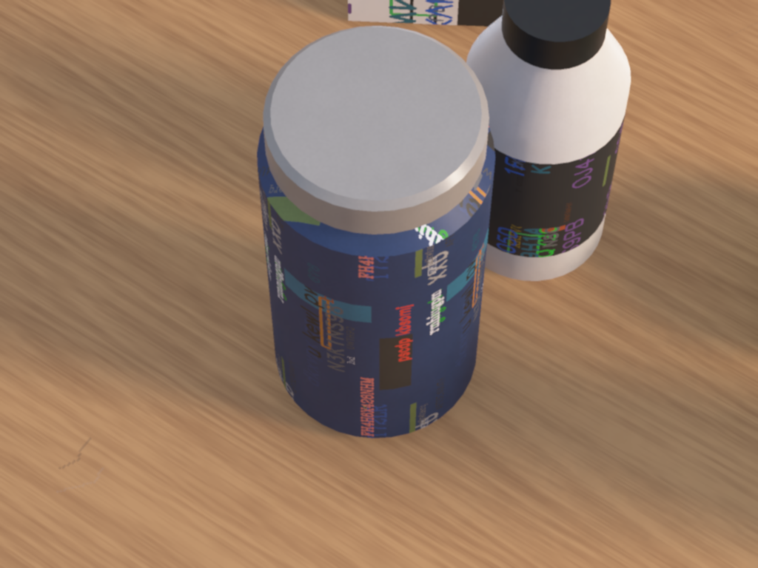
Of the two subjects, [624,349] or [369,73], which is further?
[624,349]

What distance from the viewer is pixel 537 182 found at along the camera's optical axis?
1.904 feet

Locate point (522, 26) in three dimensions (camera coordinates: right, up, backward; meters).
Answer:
(0.040, 0.071, -0.539)

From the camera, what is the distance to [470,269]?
535mm

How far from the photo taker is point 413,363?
1.829 ft

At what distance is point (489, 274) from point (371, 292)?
0.395ft

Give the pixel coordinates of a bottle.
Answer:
(550, 132)

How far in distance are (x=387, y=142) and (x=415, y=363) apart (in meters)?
0.086

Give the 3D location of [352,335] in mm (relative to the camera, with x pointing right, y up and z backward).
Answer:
(-7, -14, -540)

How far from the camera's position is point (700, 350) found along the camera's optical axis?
61.9 centimetres

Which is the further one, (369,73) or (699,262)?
(699,262)

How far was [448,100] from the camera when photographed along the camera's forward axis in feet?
1.650

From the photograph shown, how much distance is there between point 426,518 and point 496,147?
115 mm

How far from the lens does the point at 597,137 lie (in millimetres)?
568

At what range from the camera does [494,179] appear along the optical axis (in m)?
0.588

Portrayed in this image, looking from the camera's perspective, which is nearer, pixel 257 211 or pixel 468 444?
pixel 468 444

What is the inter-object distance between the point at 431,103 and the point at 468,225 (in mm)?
34

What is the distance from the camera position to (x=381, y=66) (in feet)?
1.667
